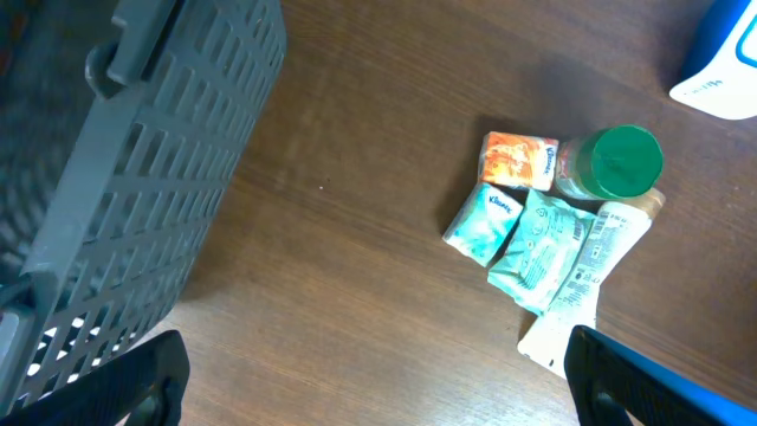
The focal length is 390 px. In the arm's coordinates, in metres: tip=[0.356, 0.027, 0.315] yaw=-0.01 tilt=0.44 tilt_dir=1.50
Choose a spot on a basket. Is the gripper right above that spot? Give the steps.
Basket: pixel (131, 178)
Spot straight below the gripper: (369, 241)
Offset right in the picture: about -0.126 m
Offset up in the picture: about 0.050 m
Picture right, in the arm's axes = (cos(yaw), sin(yaw)) = (cos(-0.01), sin(-0.01)) = (1.000, -0.010)
Picture up, in the arm's axes = (-sin(yaw), cos(yaw)) = (0.010, 1.000)
Move = offset right * picture right + offset up * picture up = -0.126 * (1.000, -0.010) + 0.050 * (0.010, 1.000) = (-0.126, 0.051) m
New position = tip + move = (0.356, 0.027) + (-0.126, 0.051) = (0.230, 0.078) m
Distance to move = sqrt((-0.126)^2 + 0.051^2) = 0.136 m
Lined up (within 0.02 m)? 0.136 >= 0.02, so no
